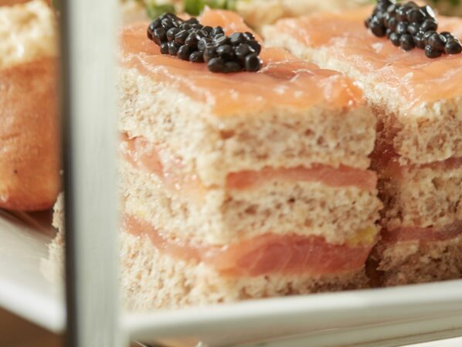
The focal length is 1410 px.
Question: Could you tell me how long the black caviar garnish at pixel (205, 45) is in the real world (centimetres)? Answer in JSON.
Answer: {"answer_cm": 2.5}

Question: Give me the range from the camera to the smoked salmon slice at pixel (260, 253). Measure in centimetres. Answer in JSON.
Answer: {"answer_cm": 27.4}

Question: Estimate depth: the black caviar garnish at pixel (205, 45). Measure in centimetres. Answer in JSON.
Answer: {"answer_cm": 29.4}

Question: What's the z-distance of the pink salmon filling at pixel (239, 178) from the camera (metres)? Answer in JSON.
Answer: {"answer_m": 0.270}

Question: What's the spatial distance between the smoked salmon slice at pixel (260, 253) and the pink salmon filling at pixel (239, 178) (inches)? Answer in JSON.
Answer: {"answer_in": 0.6}

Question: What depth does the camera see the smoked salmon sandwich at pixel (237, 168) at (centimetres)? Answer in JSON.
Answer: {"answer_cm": 26.9}

